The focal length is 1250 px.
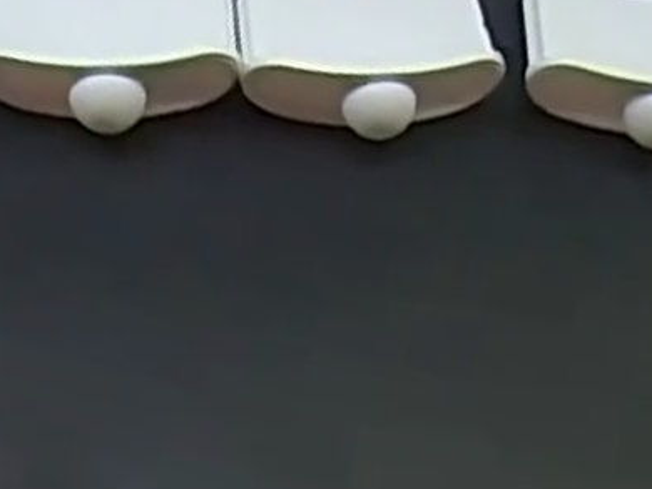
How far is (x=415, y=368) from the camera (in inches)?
10.29

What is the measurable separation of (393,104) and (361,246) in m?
0.032

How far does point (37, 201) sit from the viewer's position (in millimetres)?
276

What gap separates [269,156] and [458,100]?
4.5 cm

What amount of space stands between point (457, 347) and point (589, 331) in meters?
0.029

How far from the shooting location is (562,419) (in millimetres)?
256

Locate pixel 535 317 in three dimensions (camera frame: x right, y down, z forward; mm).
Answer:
(45, 16, 270)

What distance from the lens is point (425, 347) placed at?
26.5 cm

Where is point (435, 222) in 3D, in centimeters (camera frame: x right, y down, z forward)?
(2.4, -0.5, 28.1)

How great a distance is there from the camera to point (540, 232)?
0.282m

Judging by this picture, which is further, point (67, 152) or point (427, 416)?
point (67, 152)

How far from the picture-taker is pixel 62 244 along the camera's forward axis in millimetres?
271

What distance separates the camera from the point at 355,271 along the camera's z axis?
0.897 ft

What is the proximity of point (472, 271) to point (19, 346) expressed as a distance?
99 mm

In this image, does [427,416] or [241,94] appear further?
[241,94]

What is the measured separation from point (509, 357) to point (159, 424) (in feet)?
0.245

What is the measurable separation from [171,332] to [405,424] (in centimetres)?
5.2

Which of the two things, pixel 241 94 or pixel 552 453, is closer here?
pixel 552 453

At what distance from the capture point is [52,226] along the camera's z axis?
27.3 centimetres

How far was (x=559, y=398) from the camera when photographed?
0.258 meters

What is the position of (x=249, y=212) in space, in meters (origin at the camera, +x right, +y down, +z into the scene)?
(-0.017, -0.007, 0.279)
